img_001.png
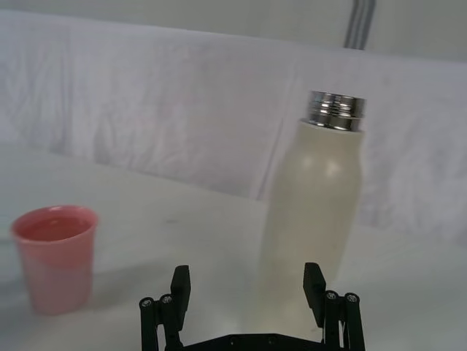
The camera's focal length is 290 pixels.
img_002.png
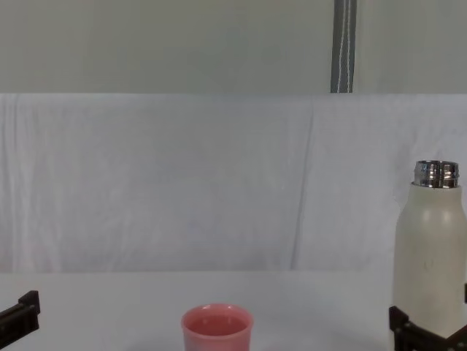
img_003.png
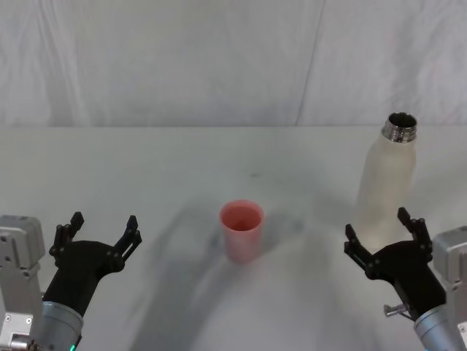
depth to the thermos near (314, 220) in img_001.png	20.3 centimeters.
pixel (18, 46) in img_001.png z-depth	69.5 centimeters.
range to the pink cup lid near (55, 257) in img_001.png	23.8 centimeters.
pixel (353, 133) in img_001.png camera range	18.9 centimeters.
